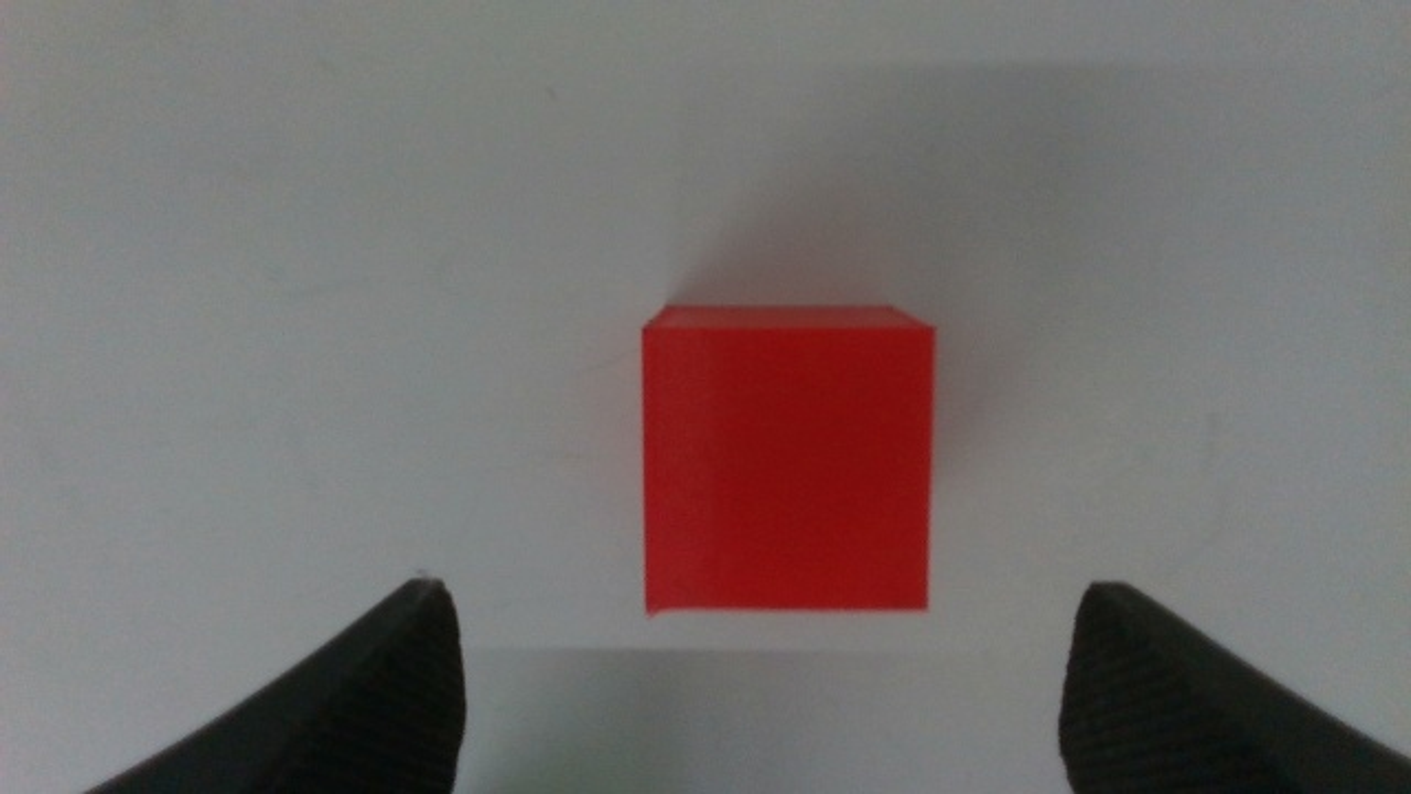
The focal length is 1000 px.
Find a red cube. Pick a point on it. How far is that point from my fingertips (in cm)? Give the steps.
Where the fingertips would meet: at (761, 660), depth ≈ 11.9 cm
Red cube: at (785, 387), depth ≈ 16.7 cm
Forward = object depth - fingertip depth = 16.7 - 11.9 = 4.8 cm
Right of the fingertips ≈ 0.7 cm
Down from the fingertips ≈ -3.3 cm
Distance = √(forward² + right² + down²) = √(4.8² + 0.7² + (-3.3)²) = 5.9 cm
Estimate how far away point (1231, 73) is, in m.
0.204
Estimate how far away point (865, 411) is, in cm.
16.7
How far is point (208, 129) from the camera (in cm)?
20.9
